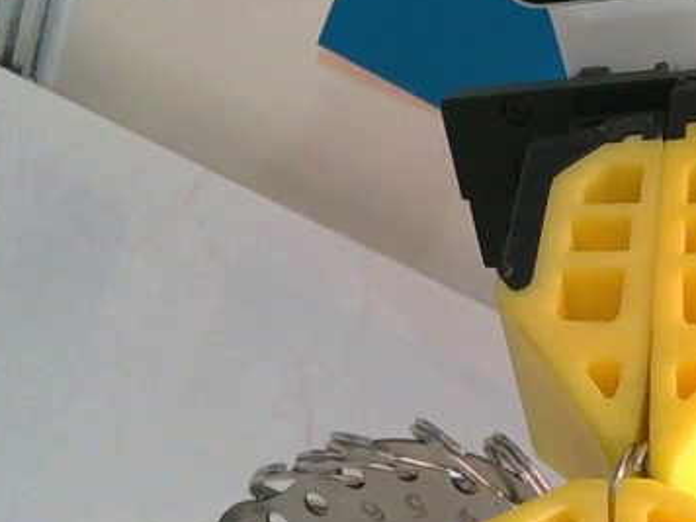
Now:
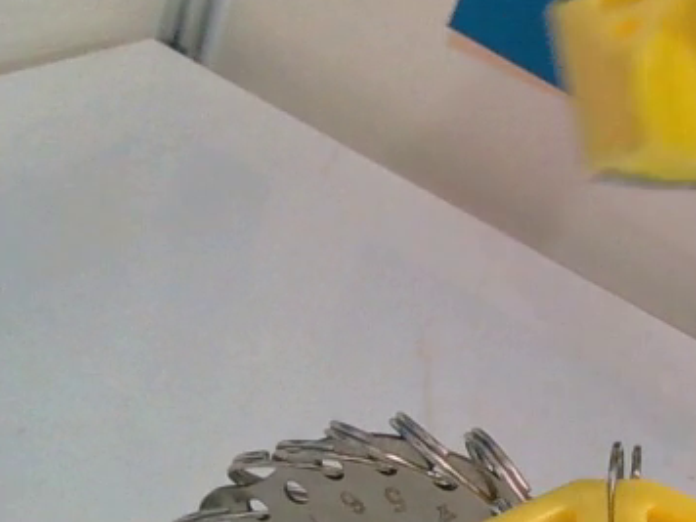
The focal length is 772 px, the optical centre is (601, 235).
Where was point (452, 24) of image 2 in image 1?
[322, 41]
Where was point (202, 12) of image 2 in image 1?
[37, 27]
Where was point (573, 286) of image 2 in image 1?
[458, 307]
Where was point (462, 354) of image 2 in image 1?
[344, 389]
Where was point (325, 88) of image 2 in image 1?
[184, 107]
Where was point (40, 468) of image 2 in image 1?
out of view
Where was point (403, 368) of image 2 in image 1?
[282, 410]
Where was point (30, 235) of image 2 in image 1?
out of view
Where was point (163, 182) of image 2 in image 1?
out of view
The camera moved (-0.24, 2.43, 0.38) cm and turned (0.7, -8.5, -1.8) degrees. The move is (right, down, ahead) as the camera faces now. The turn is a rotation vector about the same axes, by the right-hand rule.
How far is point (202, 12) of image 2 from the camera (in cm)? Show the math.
Same point in image 1: (37, 27)
Lens distortion: too large to triangulate
Depth by eye ≈ 73.8 cm
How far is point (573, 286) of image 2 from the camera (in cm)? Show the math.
Same point in image 1: (458, 307)
Lens distortion: small
Corrected for the turn = (458, 307) rotated by (-0.7, 8.5, 1.8) degrees = (572, 313)
Disparity in y = 313 − 286 = 27 px
Pixels from centre = 313 − 235 = 78 px
Depth = (focal length × move down − pixels from centre × move ahead) / disparity = (772 × 2.43 − 78 × 0.38) / 27 = (1875.96 − 29.64) / 27 = 1846.32 / 27 = 68.4 cm
